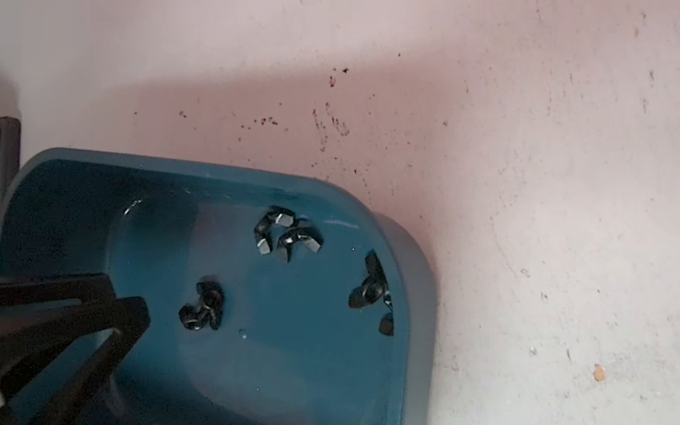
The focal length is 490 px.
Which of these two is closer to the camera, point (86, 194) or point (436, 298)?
point (436, 298)

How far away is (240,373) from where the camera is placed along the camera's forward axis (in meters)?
0.289

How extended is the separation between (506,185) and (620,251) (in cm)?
5.4

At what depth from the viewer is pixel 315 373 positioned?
26.3 centimetres

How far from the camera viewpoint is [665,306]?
0.593 ft

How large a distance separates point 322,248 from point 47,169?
6.18 inches

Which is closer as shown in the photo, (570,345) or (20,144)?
(570,345)

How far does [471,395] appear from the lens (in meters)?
0.220

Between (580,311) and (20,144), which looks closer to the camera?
(580,311)

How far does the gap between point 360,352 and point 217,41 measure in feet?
0.640

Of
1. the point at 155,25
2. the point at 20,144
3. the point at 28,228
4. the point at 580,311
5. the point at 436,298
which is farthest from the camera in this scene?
the point at 20,144

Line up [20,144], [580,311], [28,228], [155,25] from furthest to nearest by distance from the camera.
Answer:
[20,144] > [155,25] > [28,228] > [580,311]

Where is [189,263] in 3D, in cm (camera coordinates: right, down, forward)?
(-8.8, 2.9, 31.3)

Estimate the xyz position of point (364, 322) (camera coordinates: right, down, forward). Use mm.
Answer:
(14, 51, 248)

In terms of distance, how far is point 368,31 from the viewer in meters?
0.258

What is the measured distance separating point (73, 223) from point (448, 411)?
9.93 inches

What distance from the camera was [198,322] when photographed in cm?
29.9

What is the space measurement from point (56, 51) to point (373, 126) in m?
0.281

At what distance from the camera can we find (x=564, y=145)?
203 millimetres

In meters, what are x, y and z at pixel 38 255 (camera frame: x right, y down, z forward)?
(-0.176, 0.024, 0.320)

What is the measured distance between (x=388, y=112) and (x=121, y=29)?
22.0cm

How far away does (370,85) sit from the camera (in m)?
0.255

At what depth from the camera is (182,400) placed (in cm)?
31.2
